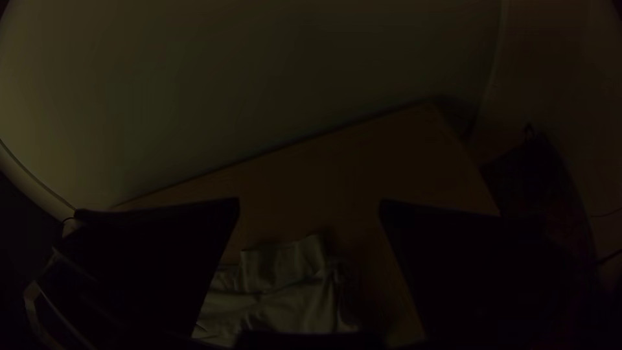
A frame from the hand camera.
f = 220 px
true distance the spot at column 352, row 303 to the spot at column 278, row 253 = 15.8 cm
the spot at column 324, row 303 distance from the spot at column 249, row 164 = 34.3 cm
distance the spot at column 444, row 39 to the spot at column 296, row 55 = 32.9 cm
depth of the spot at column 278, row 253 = 36.6 cm
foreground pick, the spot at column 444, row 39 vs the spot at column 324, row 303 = The spot at column 324, row 303
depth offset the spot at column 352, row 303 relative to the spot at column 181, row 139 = -18.7 cm
